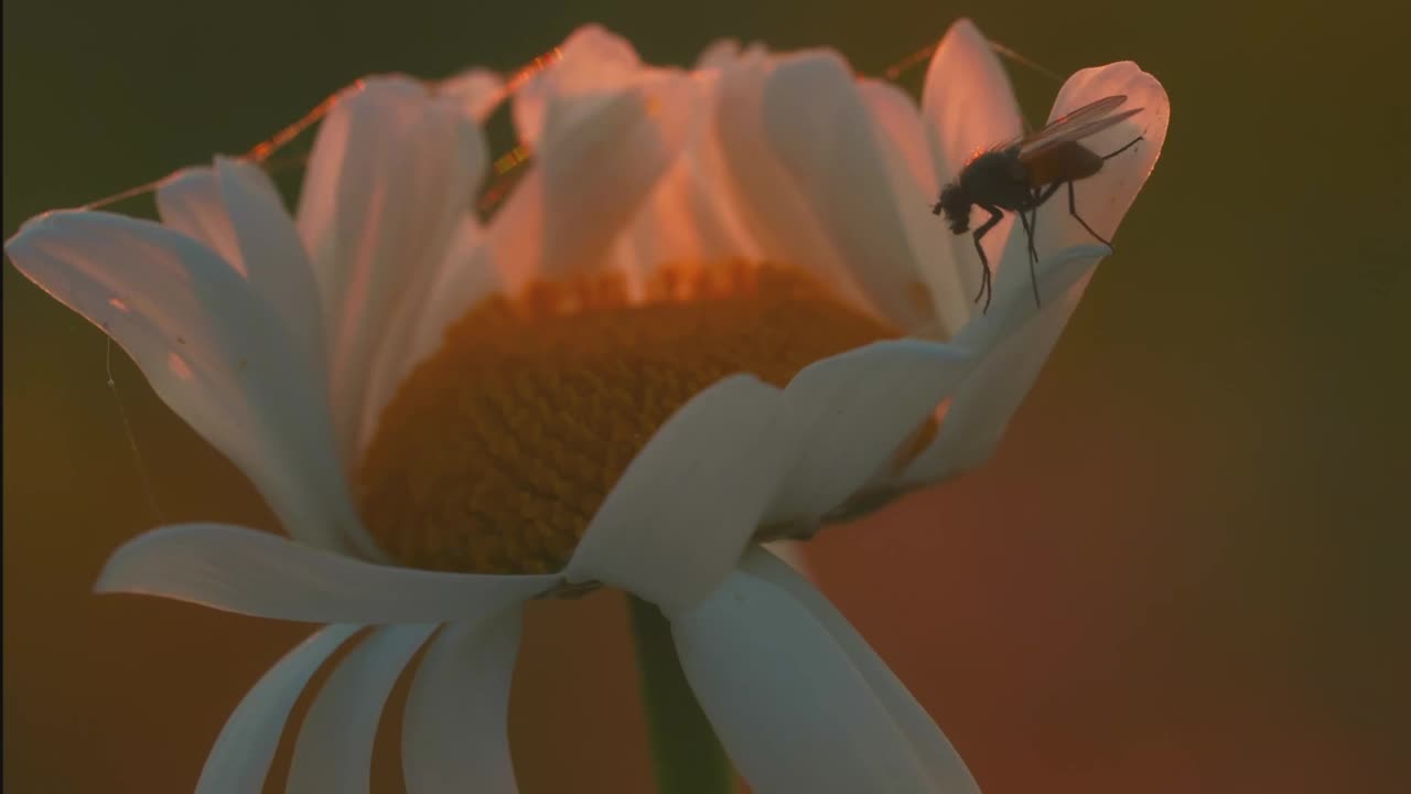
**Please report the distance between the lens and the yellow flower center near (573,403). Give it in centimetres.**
Approximately 7.4cm.

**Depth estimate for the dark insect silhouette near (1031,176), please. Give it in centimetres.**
The dark insect silhouette near (1031,176) sits about 6.9cm away.

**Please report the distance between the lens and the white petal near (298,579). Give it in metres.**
That's 0.063m.

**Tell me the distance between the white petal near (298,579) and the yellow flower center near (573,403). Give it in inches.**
About 0.5in, straight-line.

